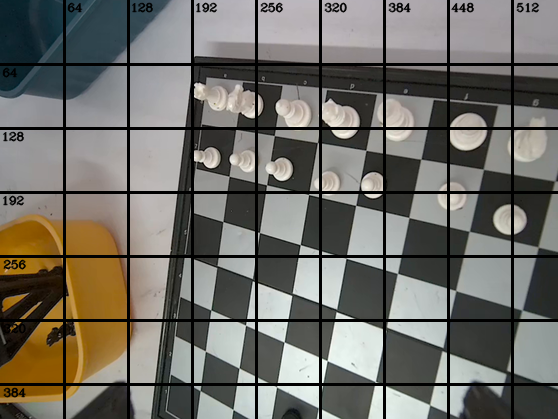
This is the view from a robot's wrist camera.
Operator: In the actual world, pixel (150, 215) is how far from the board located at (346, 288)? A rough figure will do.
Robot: The segment joining pixel (150, 215) and the board located at (346, 288) has a length of 215 mm.
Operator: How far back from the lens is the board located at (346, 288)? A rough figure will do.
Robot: The camera's distance to the board located at (346, 288) comes out to 238 mm.
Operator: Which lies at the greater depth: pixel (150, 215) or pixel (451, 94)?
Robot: Measured from the camera, the farther of pixel (150, 215) and pixel (451, 94) is pixel (150, 215).
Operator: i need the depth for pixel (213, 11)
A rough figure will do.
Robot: The scene depth at pixel (213, 11) is 304 mm.
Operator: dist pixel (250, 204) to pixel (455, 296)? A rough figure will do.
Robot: Pixel (250, 204) and pixel (455, 296) sit about 157 mm from each other.
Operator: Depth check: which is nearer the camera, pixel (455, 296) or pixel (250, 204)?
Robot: Between pixel (455, 296) and pixel (250, 204), the one closer to the camera is pixel (455, 296).
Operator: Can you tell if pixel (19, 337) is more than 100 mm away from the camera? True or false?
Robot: true
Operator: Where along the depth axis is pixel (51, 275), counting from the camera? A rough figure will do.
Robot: The camera's distance to pixel (51, 275) comes out to 366 mm.
